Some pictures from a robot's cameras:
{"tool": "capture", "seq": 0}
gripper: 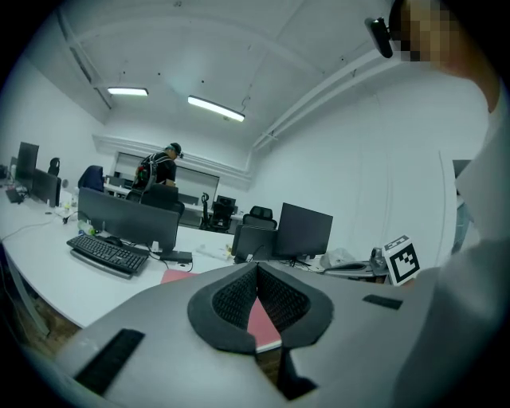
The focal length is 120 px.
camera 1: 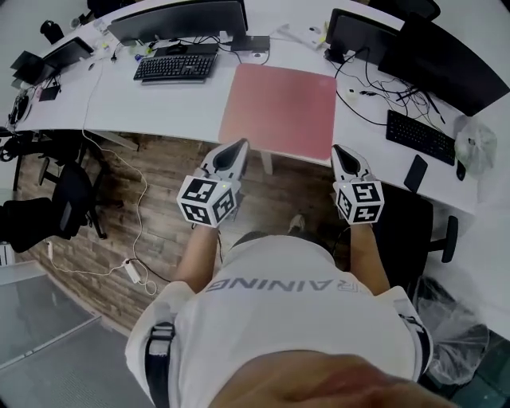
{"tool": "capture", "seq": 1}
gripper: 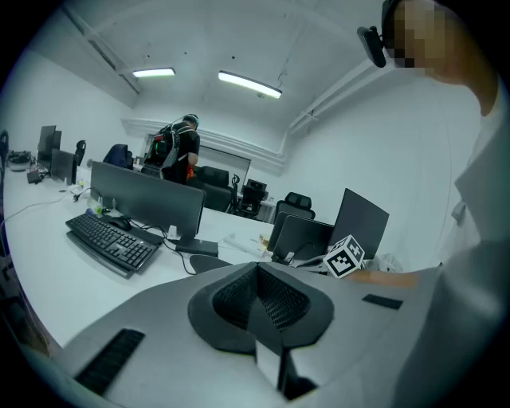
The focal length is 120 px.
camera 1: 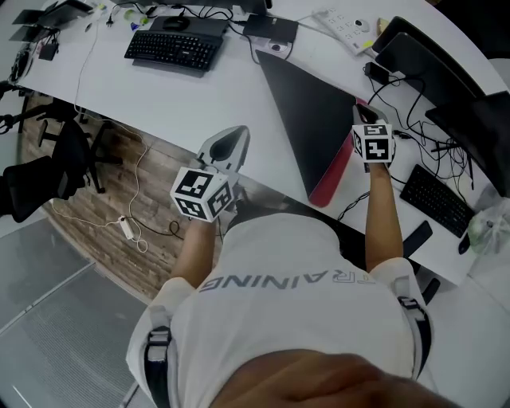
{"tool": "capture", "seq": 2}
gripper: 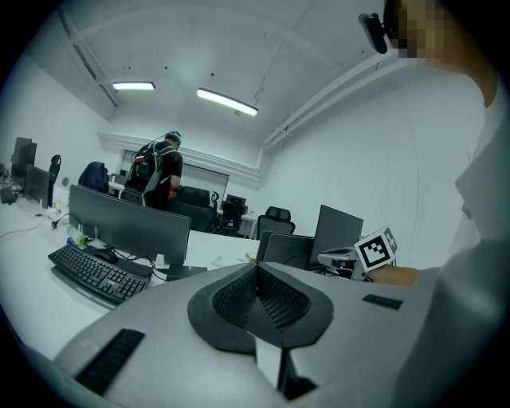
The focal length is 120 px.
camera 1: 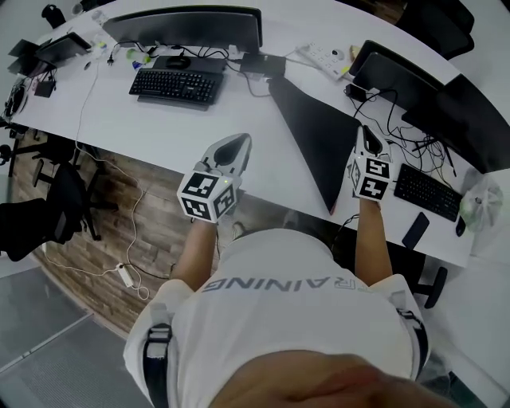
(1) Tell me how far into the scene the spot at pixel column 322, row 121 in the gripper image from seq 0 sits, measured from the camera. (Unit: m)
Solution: 1.61
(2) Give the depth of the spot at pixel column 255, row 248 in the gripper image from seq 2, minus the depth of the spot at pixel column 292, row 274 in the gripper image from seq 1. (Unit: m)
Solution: 0.96
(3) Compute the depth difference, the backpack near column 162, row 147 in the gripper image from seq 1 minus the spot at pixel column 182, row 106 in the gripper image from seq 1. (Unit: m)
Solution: -1.55
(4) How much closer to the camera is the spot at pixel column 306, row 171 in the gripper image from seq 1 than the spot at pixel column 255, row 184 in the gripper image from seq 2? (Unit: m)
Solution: 1.37
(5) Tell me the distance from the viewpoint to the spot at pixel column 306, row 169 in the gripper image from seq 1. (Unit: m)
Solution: 2.44
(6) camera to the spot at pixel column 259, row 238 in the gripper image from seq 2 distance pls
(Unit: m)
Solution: 1.56
